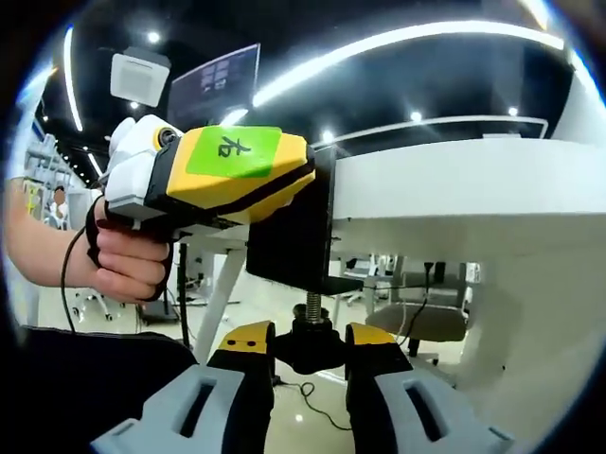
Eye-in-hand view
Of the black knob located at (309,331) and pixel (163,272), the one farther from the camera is pixel (163,272).
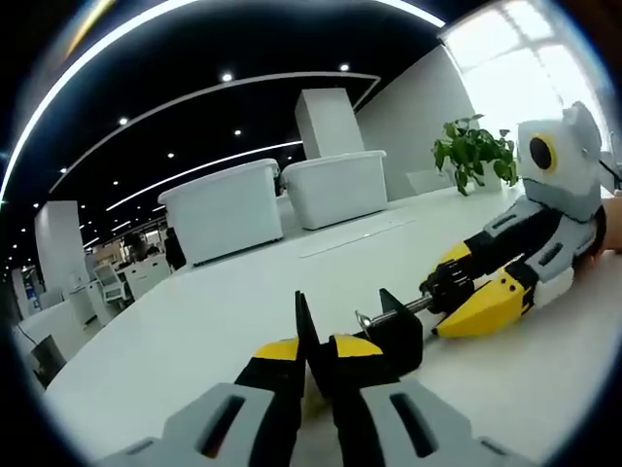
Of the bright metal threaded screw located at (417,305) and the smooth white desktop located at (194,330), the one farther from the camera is the smooth white desktop.
